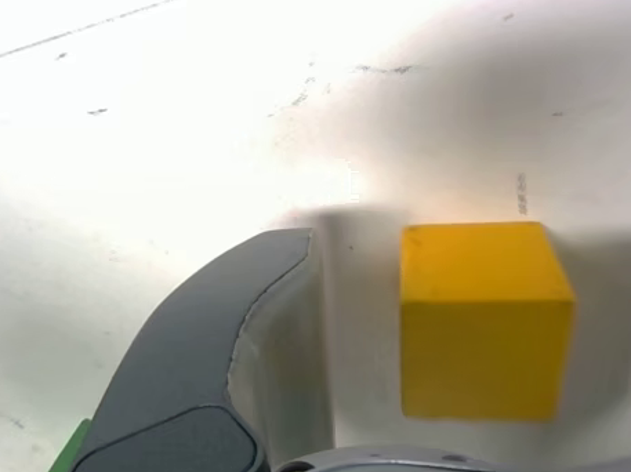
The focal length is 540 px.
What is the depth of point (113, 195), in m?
0.169
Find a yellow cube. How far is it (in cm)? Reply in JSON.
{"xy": [486, 302], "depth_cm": 12.4}
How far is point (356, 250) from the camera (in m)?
0.168
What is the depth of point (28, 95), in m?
0.155
